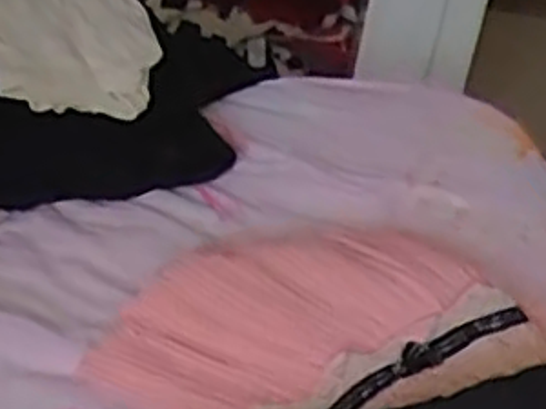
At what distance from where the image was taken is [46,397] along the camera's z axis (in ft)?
2.361

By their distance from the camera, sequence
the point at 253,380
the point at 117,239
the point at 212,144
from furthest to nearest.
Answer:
the point at 212,144, the point at 117,239, the point at 253,380

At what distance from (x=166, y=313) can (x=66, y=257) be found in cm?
14.8

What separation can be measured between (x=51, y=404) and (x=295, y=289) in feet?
0.666

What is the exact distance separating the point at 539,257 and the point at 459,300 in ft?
0.800

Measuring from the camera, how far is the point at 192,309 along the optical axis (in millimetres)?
753

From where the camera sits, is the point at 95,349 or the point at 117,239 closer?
the point at 95,349

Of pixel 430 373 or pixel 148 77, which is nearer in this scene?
pixel 430 373

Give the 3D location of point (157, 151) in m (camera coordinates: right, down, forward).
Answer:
(-0.107, -0.048, 0.952)

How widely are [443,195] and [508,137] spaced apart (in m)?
0.156

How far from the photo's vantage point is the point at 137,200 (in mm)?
945

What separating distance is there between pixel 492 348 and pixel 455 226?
0.256 meters

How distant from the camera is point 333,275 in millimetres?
804

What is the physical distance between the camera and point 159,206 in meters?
0.944

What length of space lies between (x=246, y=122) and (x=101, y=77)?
0.211 metres

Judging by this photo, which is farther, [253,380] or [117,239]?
[117,239]

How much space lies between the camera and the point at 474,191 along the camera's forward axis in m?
1.054

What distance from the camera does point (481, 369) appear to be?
2.428 feet

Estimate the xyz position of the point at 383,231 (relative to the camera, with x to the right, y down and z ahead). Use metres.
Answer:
(0.101, 0.026, 0.943)

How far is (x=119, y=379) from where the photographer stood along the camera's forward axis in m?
0.715

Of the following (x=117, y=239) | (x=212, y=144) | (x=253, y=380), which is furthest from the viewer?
(x=212, y=144)

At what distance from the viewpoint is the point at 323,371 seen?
704 millimetres

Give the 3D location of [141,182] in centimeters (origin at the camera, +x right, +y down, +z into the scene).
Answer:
(-12.3, -2.0, 95.2)
